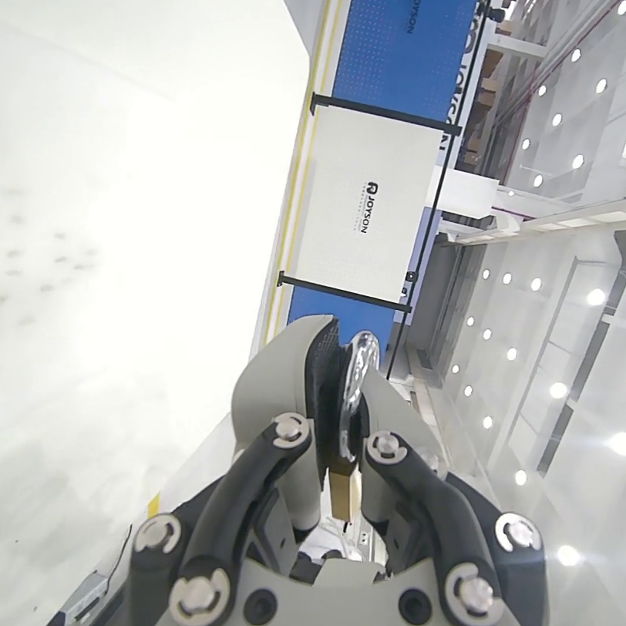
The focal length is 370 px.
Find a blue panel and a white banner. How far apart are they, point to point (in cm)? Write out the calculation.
Blue panel: at (408, 36), depth ≈ 281.1 cm
White banner: at (364, 221), depth ≈ 328.3 cm
Gap in the image plane ≈ 137.9 cm
Depth gap = 328.3 - 281.1 = 47.2 cm
Straight-line distance = √(gap in the image plane² + depth gap²) = √(137.9² + 47.2²) = 145.8 cm
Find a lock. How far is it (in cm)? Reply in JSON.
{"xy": [360, 382], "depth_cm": 11.3}
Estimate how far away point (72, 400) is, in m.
0.259
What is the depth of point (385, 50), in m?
2.862
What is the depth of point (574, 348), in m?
4.629
